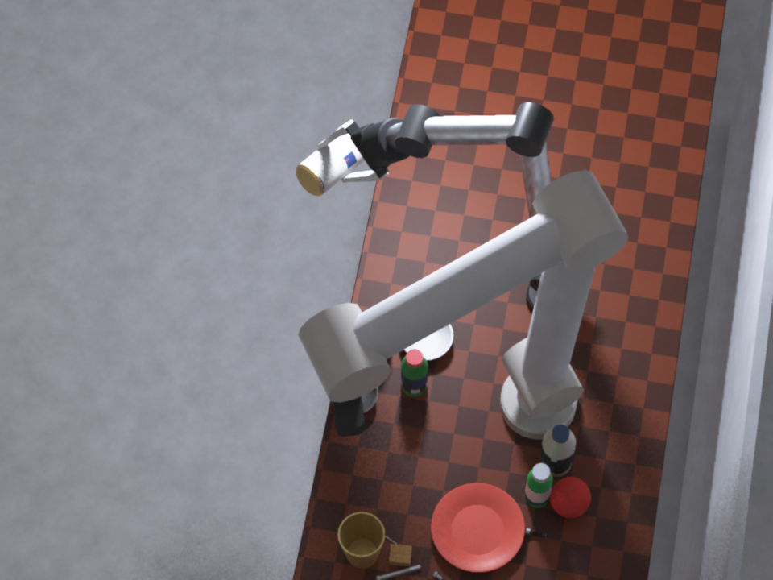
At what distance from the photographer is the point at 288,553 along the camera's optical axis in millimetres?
4568

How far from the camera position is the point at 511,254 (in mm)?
3131

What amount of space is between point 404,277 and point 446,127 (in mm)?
572

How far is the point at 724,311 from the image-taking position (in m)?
4.257

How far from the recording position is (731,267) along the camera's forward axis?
13.954ft

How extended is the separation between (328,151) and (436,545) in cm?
70.6

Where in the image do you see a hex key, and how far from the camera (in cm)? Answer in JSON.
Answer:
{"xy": [398, 573], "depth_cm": 365.2}

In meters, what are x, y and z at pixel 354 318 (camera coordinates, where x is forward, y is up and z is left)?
(3.177, -0.043, 0.048)

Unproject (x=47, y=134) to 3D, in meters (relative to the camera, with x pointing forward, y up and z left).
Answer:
(5.011, 0.366, 0.802)

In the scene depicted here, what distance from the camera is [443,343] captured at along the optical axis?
150.92 inches

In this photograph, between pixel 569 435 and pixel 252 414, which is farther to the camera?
pixel 252 414

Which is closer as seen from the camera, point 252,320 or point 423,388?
point 423,388

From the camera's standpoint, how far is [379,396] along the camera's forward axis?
12.465ft

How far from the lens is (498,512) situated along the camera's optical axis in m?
3.700

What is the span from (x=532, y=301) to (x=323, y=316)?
2.493 ft

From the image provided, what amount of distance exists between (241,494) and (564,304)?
4.893 ft

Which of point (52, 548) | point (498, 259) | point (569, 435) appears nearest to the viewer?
point (498, 259)

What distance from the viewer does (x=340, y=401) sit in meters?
3.204
